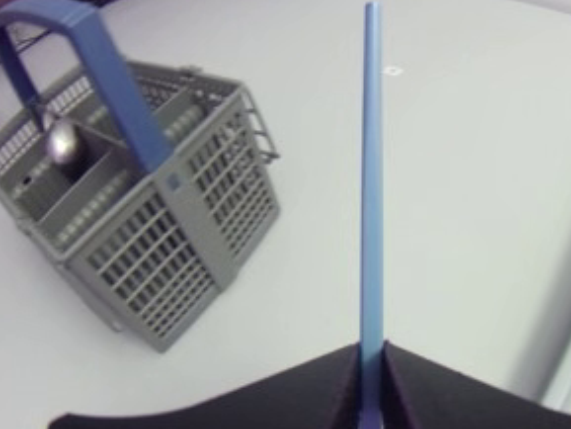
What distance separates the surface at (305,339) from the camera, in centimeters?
27.6 centimeters

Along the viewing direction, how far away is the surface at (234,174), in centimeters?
29.0 centimeters

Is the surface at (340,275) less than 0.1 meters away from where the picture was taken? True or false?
false

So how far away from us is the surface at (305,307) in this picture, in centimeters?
29.2 centimeters

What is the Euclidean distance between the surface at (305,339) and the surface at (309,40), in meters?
0.399 meters

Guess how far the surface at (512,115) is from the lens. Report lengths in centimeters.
36.7 centimeters

